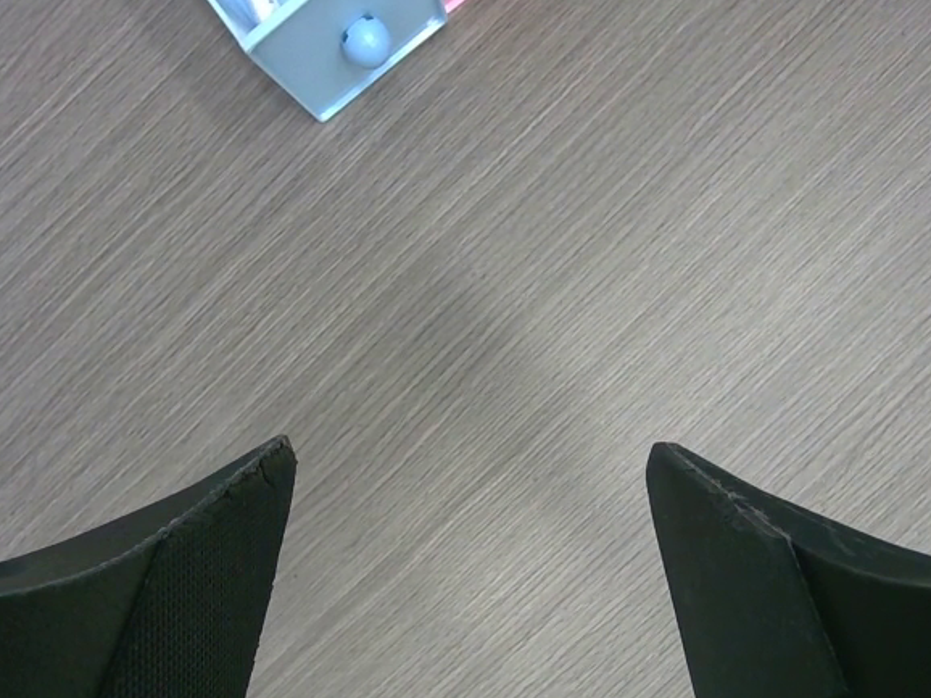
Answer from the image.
the light blue box located at (298, 44) forward distance from tips along the tool axis: 155mm
